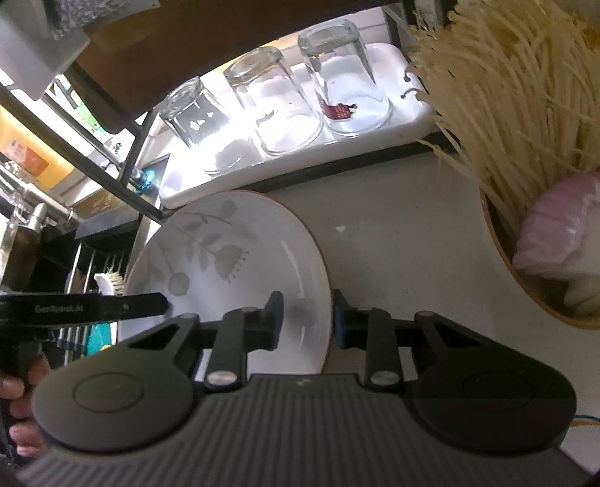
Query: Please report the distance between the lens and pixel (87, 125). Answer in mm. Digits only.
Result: 247
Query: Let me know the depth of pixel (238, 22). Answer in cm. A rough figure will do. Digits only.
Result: 16
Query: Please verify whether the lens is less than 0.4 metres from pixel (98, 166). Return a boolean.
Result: true
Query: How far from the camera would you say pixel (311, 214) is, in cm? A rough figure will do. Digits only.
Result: 21
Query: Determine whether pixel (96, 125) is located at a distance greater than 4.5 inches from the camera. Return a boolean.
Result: true
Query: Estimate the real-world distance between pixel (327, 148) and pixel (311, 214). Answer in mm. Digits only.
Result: 52
